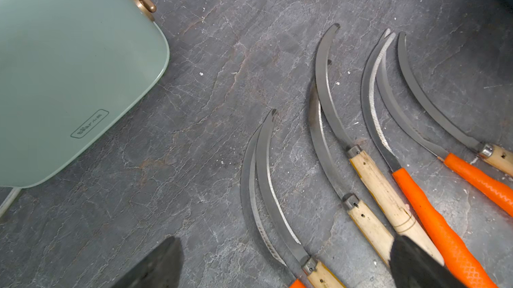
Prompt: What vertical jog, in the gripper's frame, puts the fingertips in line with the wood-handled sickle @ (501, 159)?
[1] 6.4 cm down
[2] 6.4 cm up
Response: 1

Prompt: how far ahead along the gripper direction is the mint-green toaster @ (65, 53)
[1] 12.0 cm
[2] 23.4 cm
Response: 1

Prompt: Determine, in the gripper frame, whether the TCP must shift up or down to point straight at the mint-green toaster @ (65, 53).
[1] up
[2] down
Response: 1

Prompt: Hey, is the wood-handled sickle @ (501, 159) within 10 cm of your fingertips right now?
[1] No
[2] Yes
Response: 1

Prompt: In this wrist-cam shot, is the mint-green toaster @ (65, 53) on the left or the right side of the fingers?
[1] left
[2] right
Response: 1

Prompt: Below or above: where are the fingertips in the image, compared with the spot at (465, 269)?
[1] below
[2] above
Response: 2

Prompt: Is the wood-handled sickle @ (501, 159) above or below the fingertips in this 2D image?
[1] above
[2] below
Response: 1

